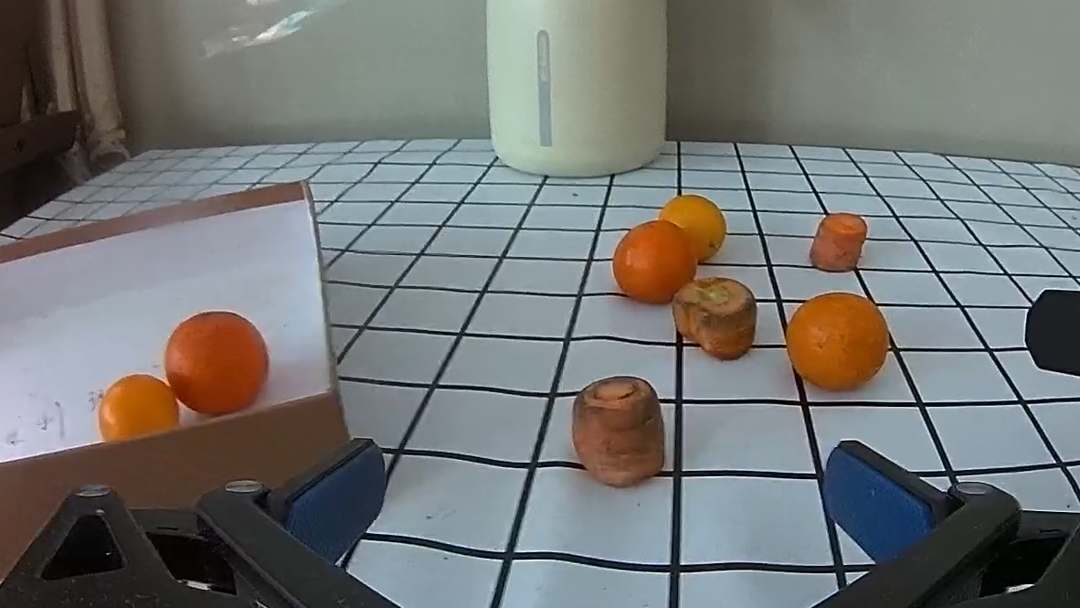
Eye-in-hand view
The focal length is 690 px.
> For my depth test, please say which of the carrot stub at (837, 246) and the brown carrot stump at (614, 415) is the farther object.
carrot stub
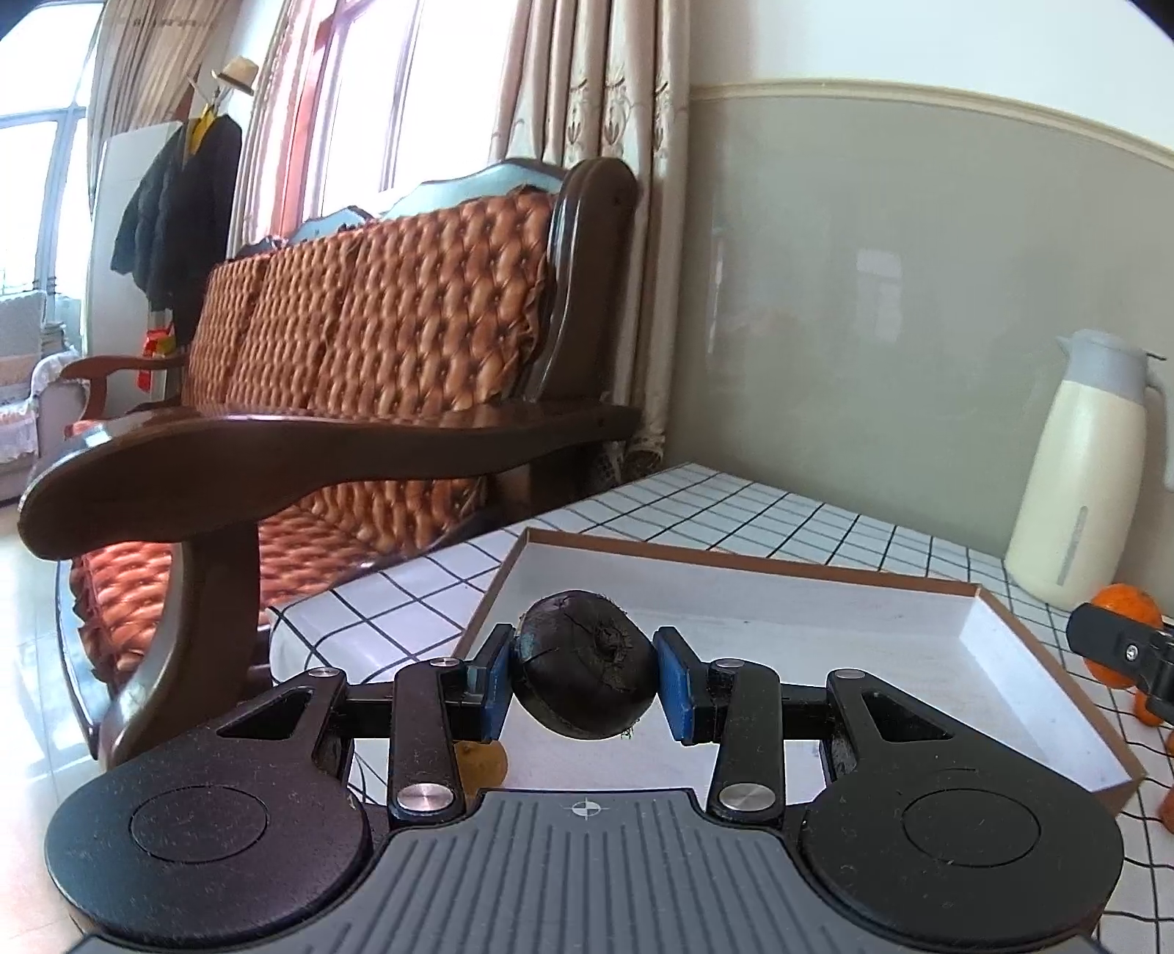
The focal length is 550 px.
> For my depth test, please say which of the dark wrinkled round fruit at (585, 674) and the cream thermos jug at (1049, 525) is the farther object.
cream thermos jug
